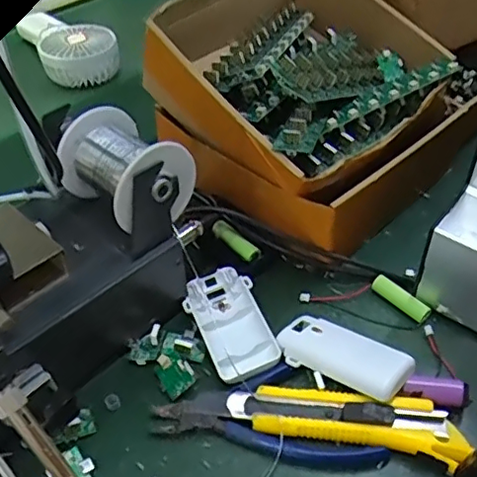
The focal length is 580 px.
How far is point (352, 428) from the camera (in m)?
0.37
